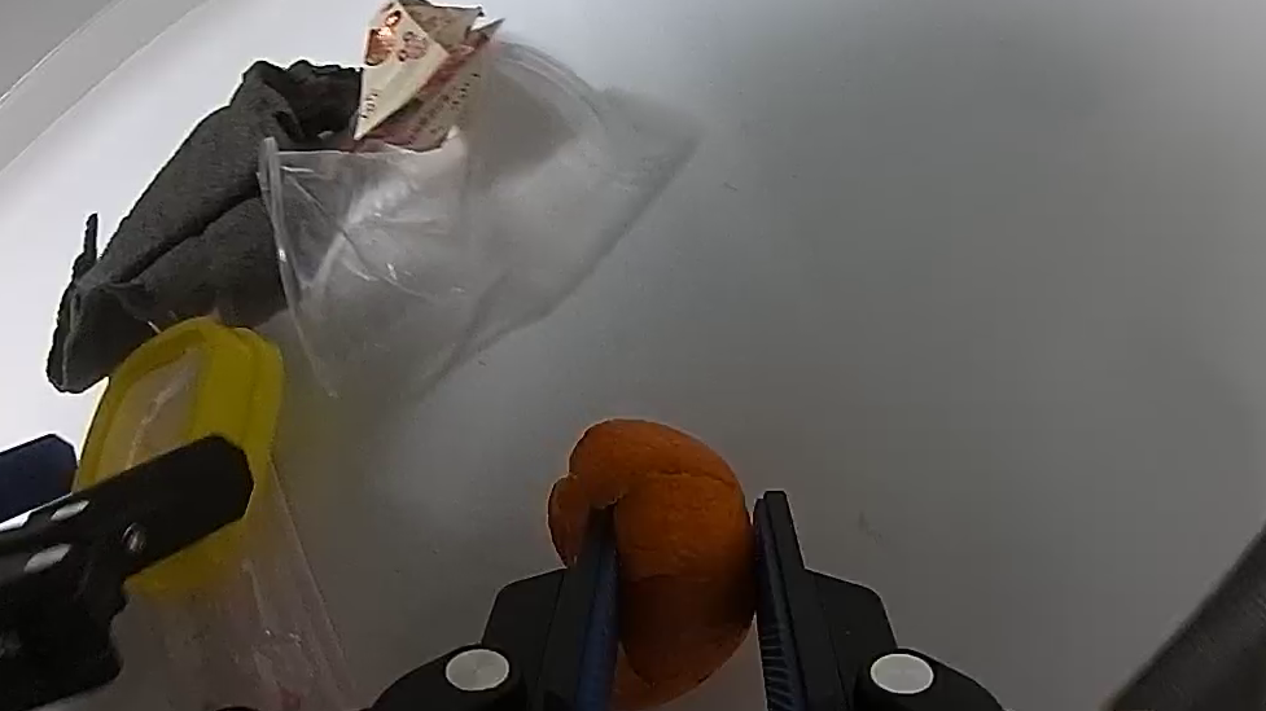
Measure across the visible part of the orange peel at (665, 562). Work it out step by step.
True size ≈ 4.1 cm
Edge pixels: (611, 418), (709, 679)
Size in pixels = √((709 - 611)² + (679 - 418)²) = 279 px
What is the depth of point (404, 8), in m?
0.193
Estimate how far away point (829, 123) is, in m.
0.210
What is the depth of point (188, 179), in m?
0.211
